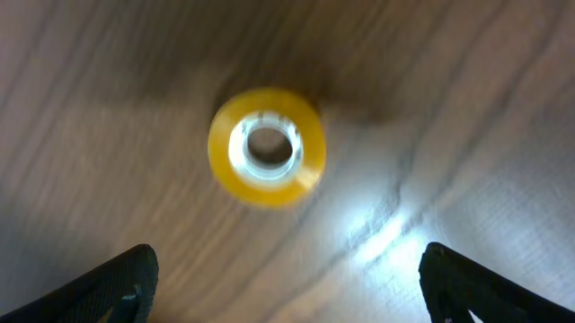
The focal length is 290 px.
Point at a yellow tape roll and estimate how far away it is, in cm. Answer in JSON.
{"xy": [268, 185], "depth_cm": 14.1}
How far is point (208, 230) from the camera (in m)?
0.174
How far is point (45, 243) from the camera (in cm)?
19.6
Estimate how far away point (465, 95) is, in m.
0.133
